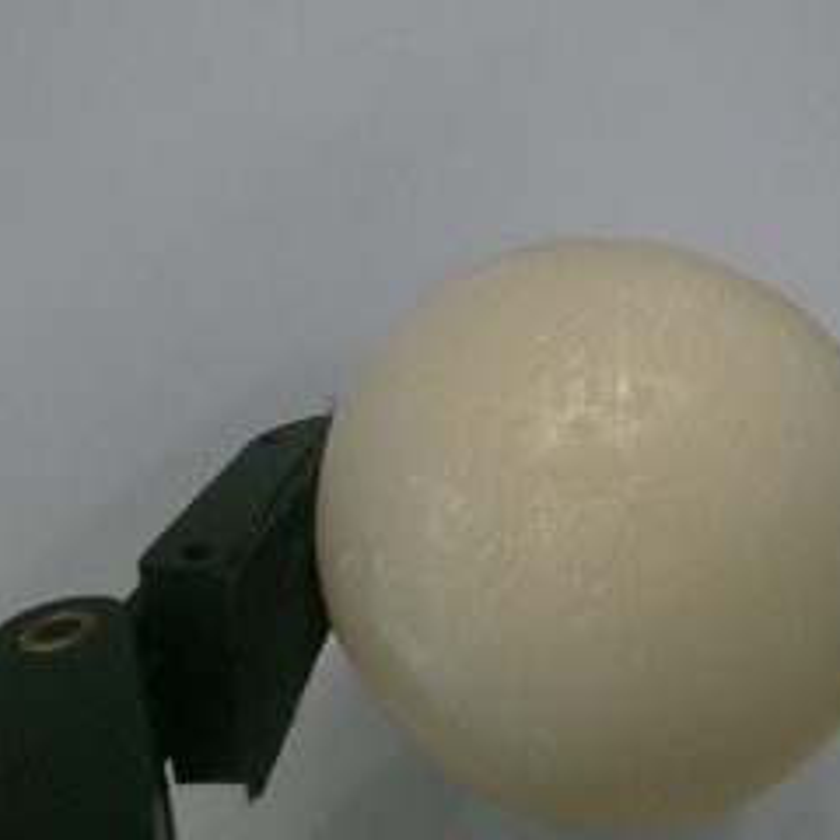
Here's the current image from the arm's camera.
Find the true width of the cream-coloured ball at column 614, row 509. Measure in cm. Best guess: 5.9 cm.
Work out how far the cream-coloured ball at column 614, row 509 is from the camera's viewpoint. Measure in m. Its depth is about 0.069 m.
